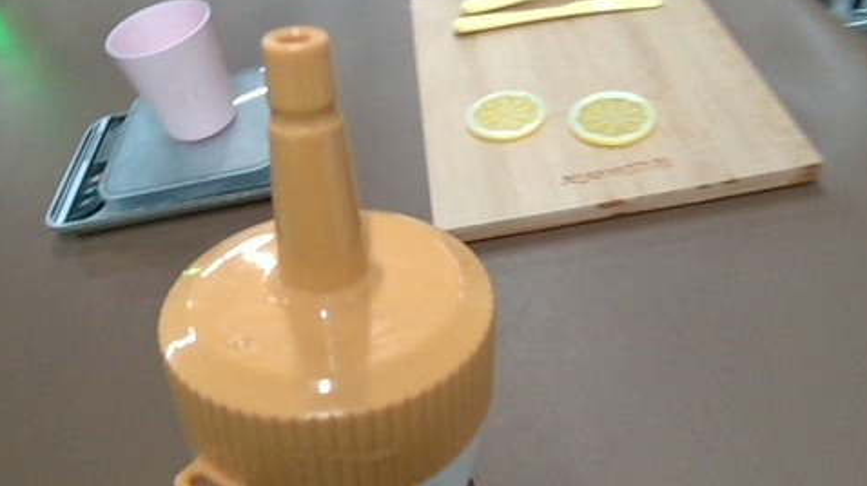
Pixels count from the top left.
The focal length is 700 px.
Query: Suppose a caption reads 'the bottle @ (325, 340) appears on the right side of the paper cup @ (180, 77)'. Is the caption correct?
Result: Yes
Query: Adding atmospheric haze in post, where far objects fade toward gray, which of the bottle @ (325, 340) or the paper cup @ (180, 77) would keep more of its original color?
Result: The bottle
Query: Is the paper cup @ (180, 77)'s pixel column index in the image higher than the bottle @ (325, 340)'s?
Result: No
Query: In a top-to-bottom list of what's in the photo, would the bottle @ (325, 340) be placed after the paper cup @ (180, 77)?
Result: Yes
